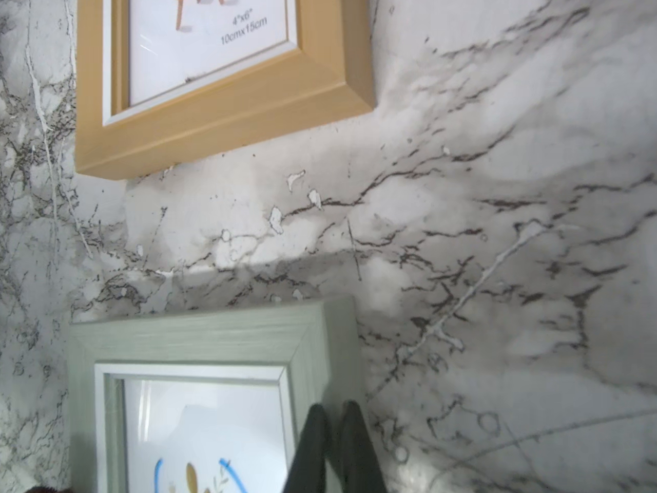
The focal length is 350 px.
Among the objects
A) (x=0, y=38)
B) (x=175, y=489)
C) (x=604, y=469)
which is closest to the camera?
(x=604, y=469)

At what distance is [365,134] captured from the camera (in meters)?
0.106

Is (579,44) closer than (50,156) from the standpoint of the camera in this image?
Yes

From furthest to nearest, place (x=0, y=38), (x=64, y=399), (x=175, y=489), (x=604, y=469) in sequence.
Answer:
(x=0, y=38) > (x=64, y=399) > (x=175, y=489) > (x=604, y=469)

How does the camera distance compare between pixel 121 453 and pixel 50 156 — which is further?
pixel 50 156

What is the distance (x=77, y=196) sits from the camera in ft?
0.603

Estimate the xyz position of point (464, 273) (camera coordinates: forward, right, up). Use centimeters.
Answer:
(9.3, 3.7, -0.7)

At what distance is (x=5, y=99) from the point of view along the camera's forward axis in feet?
0.729

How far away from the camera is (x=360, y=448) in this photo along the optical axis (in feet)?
0.249

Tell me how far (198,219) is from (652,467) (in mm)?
150

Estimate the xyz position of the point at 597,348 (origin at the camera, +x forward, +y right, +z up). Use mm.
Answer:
(79, 62, -22)

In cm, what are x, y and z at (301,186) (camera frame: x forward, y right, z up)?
(11.8, -0.9, 1.9)

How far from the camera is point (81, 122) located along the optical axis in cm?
14.8

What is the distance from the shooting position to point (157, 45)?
0.136 m

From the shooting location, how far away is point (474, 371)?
0.092 meters

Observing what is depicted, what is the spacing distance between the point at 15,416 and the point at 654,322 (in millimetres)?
310

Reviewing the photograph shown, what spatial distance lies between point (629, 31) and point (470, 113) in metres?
0.036

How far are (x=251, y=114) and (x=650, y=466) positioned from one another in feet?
0.423

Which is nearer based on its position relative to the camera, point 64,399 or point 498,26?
point 498,26

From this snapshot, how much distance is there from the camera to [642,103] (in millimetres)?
73

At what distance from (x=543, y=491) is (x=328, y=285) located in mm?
74

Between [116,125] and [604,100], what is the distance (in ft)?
0.527

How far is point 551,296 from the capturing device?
83 millimetres
